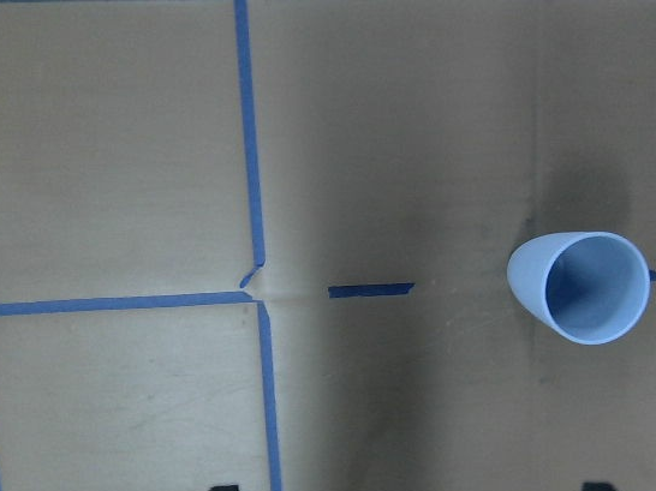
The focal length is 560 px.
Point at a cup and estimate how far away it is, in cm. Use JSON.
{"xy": [582, 282], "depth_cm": 46.4}
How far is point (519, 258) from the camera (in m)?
0.450
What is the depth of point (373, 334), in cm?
48.0
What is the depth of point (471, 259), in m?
0.477
